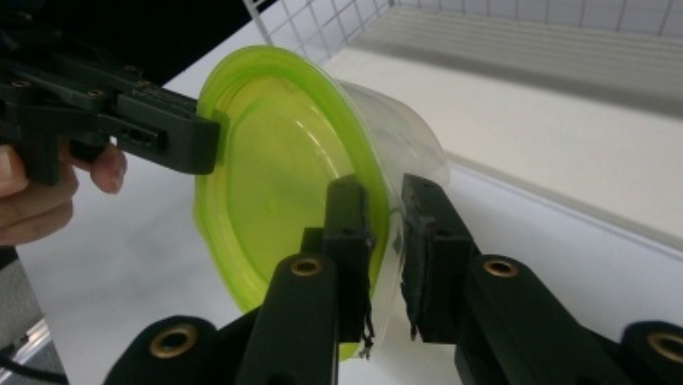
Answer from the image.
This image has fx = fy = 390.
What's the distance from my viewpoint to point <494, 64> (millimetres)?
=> 298 mm or so.
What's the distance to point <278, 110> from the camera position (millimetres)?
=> Somewhere near 131 mm.
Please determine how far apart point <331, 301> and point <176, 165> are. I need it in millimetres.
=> About 115 mm apart.
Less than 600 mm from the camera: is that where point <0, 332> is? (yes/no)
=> no
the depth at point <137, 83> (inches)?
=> I'd say 6.5 in.
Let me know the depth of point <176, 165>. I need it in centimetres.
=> I'd estimate 15.2 cm.
